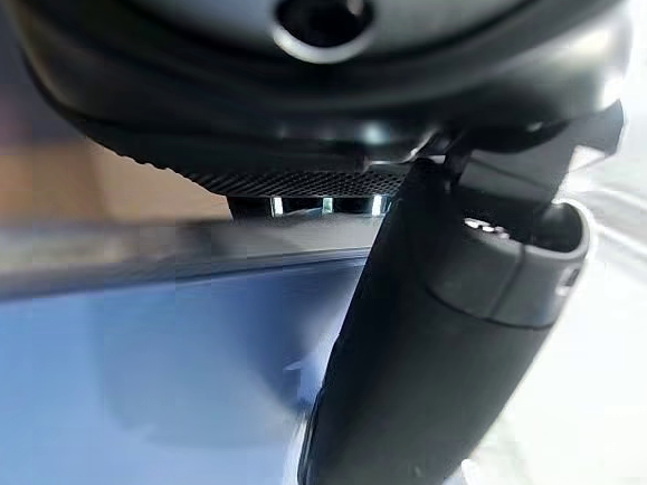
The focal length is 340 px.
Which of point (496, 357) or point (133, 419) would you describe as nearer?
point (496, 357)

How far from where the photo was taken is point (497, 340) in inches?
2.37

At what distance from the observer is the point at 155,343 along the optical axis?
96 mm

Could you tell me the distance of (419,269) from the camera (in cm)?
5.9

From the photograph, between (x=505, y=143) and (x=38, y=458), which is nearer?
(x=505, y=143)

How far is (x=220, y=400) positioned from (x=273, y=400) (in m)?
0.016

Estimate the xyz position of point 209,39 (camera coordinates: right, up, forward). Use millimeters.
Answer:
(-14, 26, 45)

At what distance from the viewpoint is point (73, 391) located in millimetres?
98

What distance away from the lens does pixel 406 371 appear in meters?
0.066

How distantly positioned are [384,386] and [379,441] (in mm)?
16

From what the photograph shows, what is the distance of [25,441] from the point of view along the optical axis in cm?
10.1

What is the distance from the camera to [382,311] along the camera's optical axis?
66 mm

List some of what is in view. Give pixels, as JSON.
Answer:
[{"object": "blue folder", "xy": [130, 401]}]

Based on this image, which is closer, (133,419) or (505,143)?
(505,143)

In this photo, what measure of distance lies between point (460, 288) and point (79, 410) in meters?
0.113

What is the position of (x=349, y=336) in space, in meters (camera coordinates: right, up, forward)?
(0.006, -0.021, 0.076)

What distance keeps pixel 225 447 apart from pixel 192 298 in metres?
0.061

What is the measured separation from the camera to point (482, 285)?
0.056 meters
